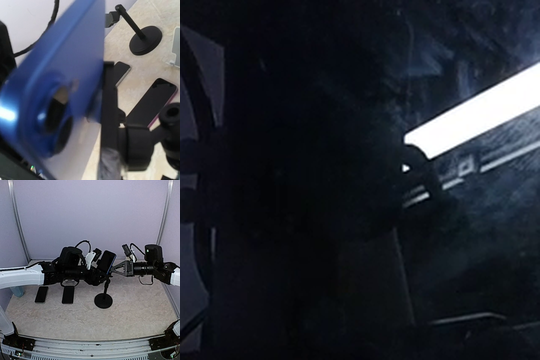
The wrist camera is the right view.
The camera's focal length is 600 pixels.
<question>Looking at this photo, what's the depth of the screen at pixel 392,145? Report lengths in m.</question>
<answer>Approximately 0.059 m.</answer>
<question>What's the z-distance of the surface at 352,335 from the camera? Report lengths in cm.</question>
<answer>Approximately 6.1 cm.</answer>
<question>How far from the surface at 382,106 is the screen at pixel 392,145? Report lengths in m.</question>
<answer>Approximately 0.004 m.</answer>
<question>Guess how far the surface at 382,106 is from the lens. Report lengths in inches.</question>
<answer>Approximately 2.3 in.</answer>
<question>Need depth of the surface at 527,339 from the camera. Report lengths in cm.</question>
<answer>Approximately 6.2 cm.</answer>
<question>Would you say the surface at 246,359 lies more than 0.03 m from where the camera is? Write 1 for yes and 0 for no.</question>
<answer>1</answer>
